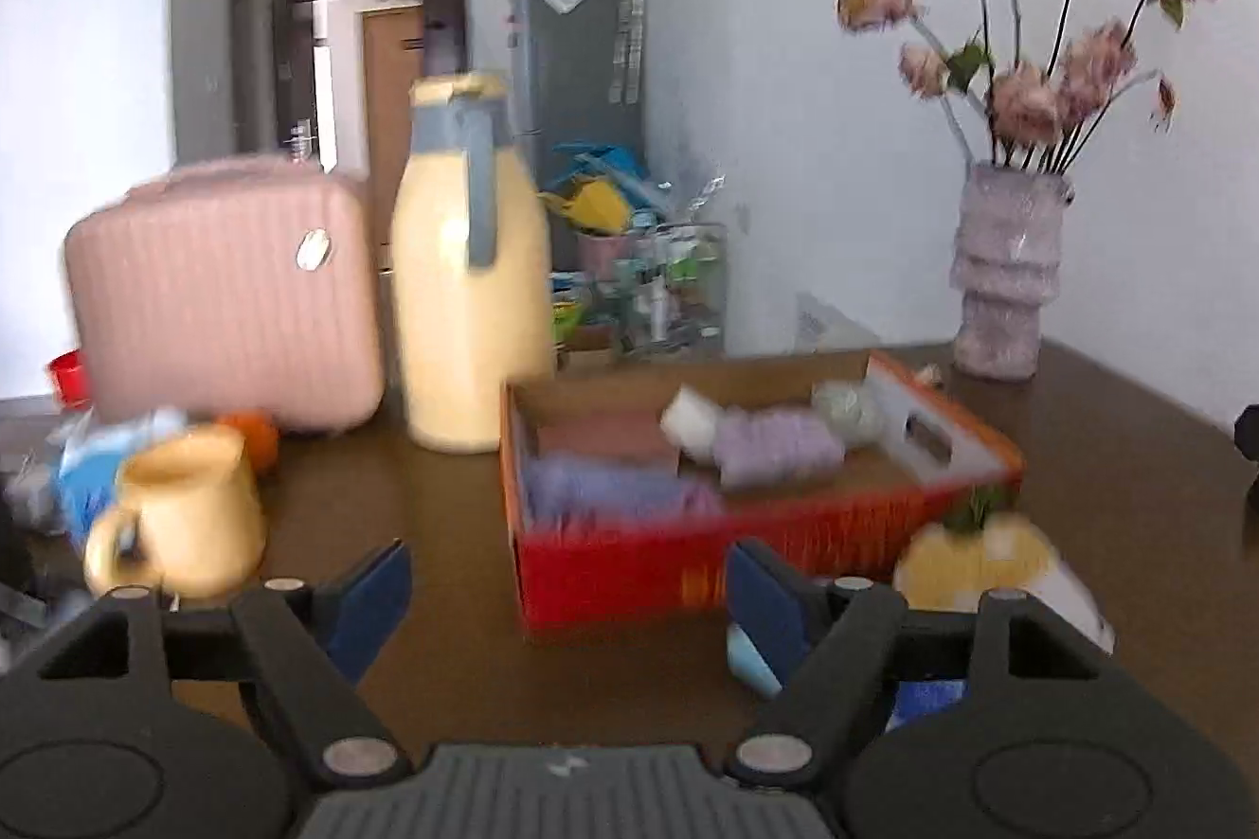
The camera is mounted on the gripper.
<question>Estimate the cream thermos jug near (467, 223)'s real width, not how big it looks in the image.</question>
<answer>13.3 cm</answer>
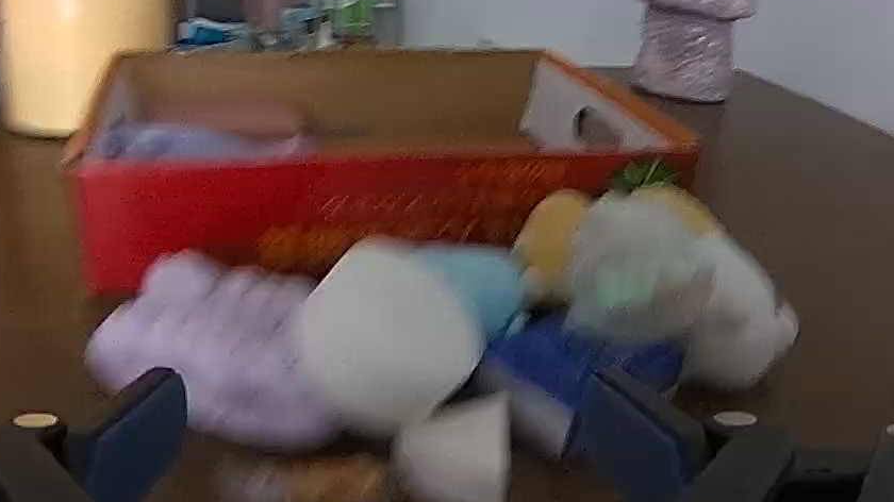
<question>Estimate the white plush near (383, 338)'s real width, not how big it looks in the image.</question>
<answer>5.8 cm</answer>
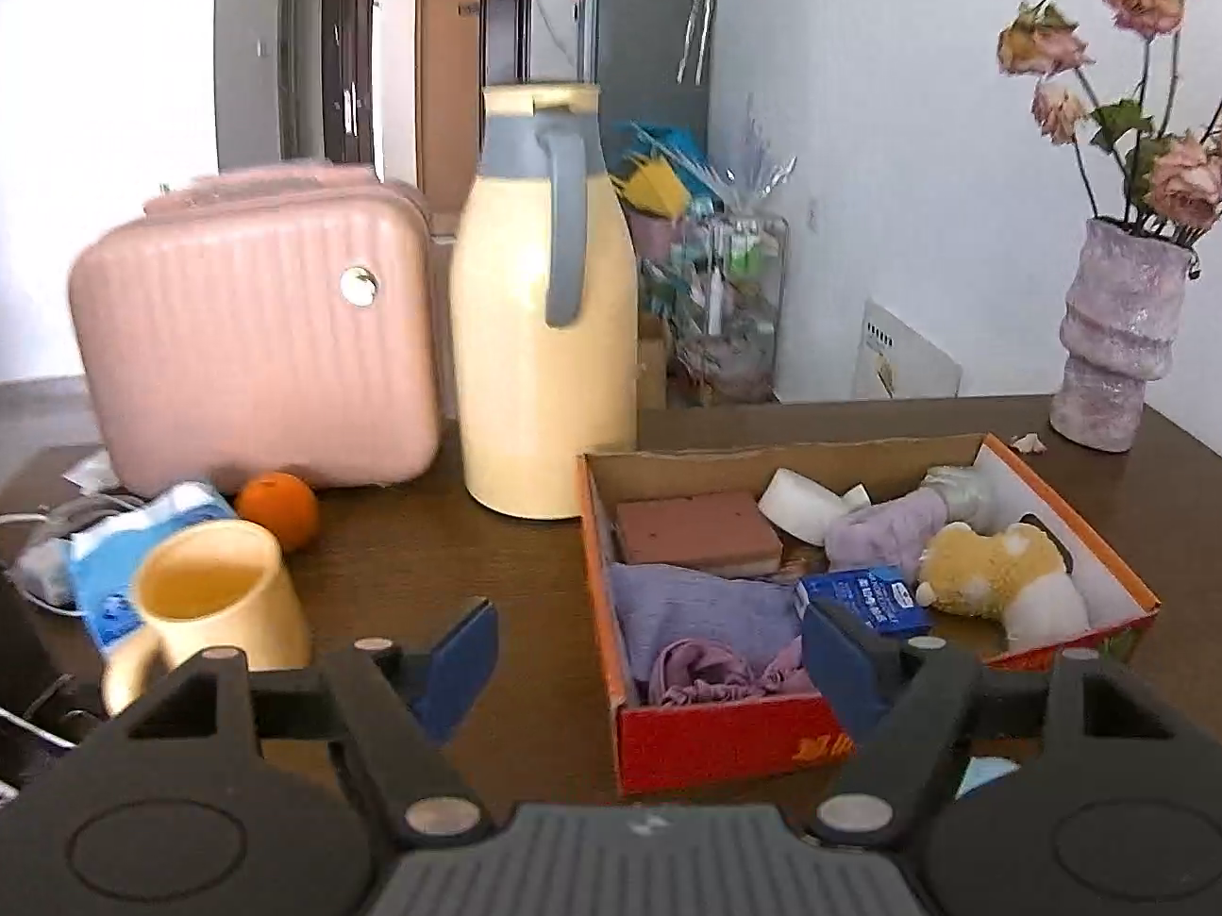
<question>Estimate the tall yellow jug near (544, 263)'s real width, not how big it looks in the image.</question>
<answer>13.2 cm</answer>
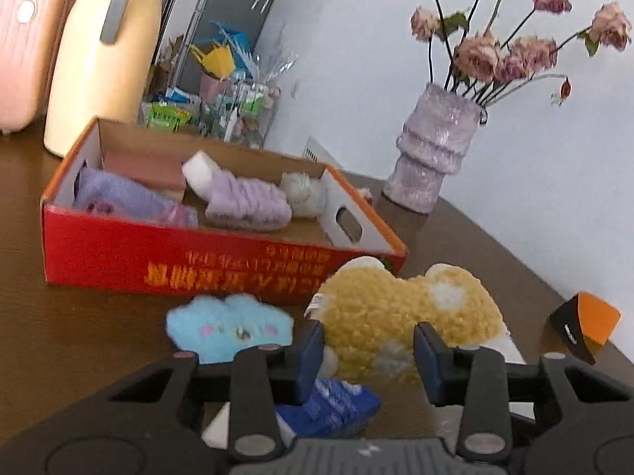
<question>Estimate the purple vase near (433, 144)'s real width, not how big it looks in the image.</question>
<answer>13.1 cm</answer>
